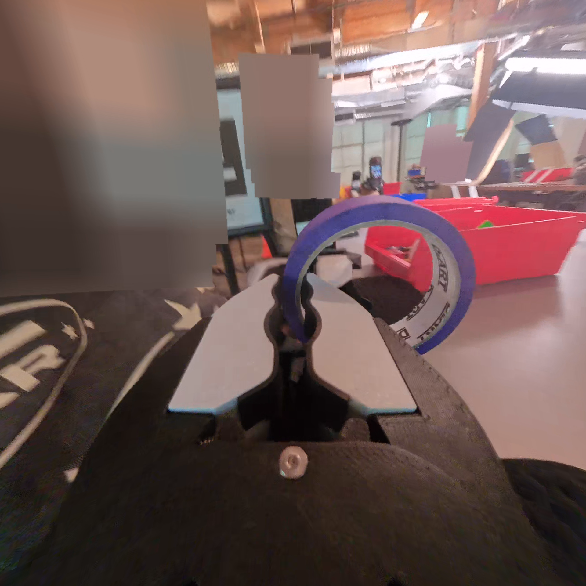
Q: For this image, is point (414, 37) less than 900 cm away from the camera?
A: yes
Q: camera-to-point (584, 47) minus camera-to-point (564, 53)?
A: 293.3 cm
Q: If I drew a straight line from point (584, 47) to point (414, 37), how long would it be?
A: 239.2 cm
Q: Along the viewing direction, how far away is point (504, 31)?
A: 352.3 cm
Q: What is the range offset of point (496, 147) behind point (453, 580)?
A: 89.5 cm
Q: Estimate the real-world distance between point (564, 53) and point (21, 508).
A: 112.2 cm
